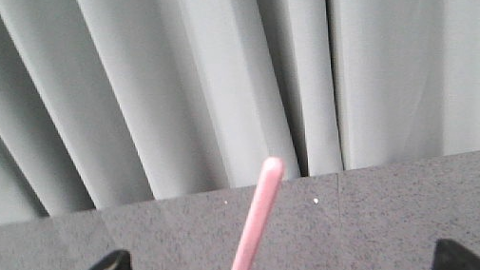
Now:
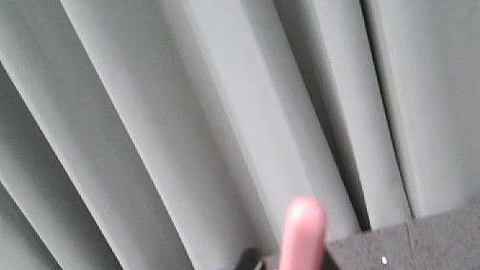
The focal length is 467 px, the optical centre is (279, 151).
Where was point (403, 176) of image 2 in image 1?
[340, 134]
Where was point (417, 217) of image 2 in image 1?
[347, 169]
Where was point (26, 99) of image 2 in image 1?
[10, 26]
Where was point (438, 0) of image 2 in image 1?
out of view
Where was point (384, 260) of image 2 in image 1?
[316, 201]
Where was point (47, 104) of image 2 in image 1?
[30, 32]
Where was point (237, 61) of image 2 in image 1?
[211, 19]
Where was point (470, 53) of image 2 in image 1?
[408, 39]
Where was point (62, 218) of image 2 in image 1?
[33, 138]
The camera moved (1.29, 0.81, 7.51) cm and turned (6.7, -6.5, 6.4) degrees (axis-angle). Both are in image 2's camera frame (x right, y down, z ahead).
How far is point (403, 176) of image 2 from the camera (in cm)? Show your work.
In image 1: (340, 134)
Lens distortion: small
With the camera's turn undone = (340, 134) rotated by (-6.7, 6.5, -6.4) degrees = (396, 179)
Shift in x = 396 - 403 = -7 px, too small to triangulate
Depth by eye: about 44.7 cm
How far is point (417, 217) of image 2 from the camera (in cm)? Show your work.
In image 1: (347, 169)
Lens distortion: small
With the camera's turn undone = (347, 169) rotated by (-6.7, 6.5, -6.4) degrees = (408, 214)
Shift in x = 408 - 417 = -9 px, too small to triangulate
Depth by eye: about 45.2 cm
